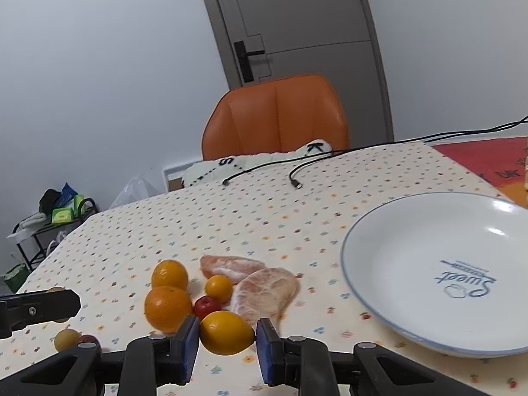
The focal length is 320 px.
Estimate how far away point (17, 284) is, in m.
1.96
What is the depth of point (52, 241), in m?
1.81
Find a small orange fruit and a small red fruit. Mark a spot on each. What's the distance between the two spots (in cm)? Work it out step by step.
Small orange fruit: pixel (166, 304), depth ~ 25.1 cm
Small red fruit: pixel (207, 301), depth ~ 26.3 cm
Gap in the image plane ~ 3.2 cm
Depth gap = 26.3 - 25.1 = 1.2 cm
Total distance = sqrt(gap in the image plane**2 + depth gap**2) = sqrt(3.2**2 + 1.2**2) = 3.4 cm
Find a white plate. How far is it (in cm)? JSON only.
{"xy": [467, 273], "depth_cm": 21.4}
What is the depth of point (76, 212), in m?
1.76
